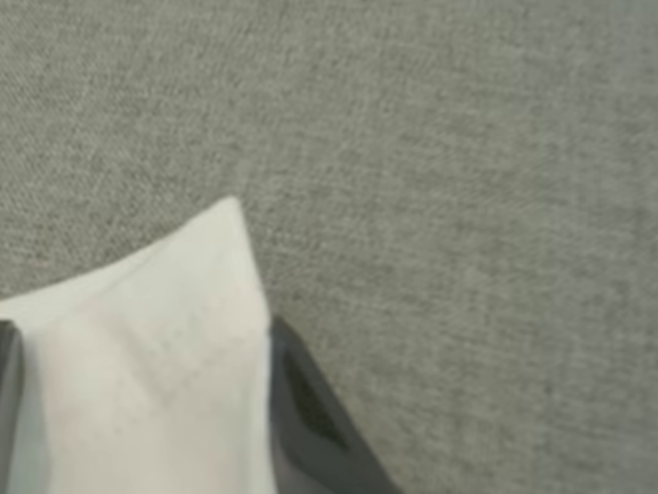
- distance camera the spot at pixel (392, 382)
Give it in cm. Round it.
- 10 cm
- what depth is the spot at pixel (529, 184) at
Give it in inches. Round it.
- 5 in
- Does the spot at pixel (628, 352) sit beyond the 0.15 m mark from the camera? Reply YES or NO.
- NO
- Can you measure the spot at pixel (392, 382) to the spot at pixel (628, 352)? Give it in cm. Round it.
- 3 cm
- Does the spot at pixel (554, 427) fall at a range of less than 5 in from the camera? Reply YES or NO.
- YES
